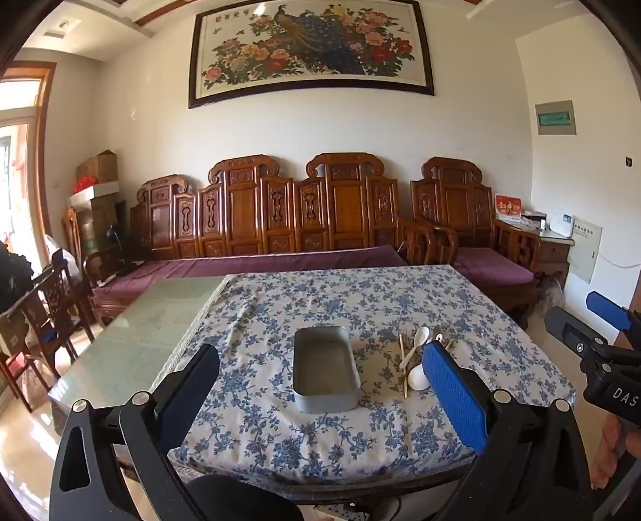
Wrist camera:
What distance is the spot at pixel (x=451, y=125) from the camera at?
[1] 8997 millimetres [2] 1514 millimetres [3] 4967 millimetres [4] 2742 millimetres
[2] 1514 millimetres
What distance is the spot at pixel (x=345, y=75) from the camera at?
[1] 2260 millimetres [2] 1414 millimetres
[2] 1414 millimetres
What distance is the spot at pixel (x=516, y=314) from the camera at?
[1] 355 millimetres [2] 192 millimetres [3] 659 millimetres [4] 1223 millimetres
[4] 1223 millimetres
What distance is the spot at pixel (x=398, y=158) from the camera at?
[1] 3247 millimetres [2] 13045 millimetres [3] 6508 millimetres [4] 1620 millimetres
[4] 1620 millimetres
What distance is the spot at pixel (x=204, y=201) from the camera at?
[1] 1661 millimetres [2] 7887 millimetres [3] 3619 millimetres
[1] 1661 millimetres
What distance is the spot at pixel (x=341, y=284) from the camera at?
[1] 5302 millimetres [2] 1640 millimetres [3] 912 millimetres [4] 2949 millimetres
[3] 912 millimetres
